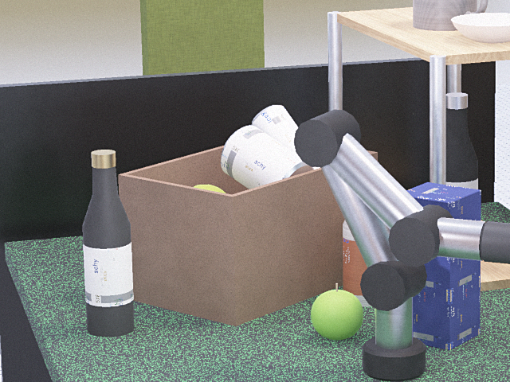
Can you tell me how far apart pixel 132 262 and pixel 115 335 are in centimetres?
15.8

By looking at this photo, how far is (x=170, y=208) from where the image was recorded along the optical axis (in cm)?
245.7

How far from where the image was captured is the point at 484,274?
2.573 m

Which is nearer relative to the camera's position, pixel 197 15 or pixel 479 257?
pixel 479 257

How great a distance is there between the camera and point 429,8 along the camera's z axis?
2.632m

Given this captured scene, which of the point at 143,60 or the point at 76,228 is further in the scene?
the point at 143,60

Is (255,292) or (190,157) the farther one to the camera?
(190,157)

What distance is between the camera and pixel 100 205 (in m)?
2.361

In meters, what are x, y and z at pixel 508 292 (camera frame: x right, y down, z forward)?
(0.336, 0.135, 2.536)

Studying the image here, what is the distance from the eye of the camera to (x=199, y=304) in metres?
2.457

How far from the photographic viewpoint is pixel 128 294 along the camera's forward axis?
239.2cm

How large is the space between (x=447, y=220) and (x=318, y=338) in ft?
1.047

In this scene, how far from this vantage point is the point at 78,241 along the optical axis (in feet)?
9.273

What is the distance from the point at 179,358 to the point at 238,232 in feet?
0.623

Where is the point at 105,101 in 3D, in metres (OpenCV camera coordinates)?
(-0.224, -0.135, 2.867)

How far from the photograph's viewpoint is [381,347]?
2221mm

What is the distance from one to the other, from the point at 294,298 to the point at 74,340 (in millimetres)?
307
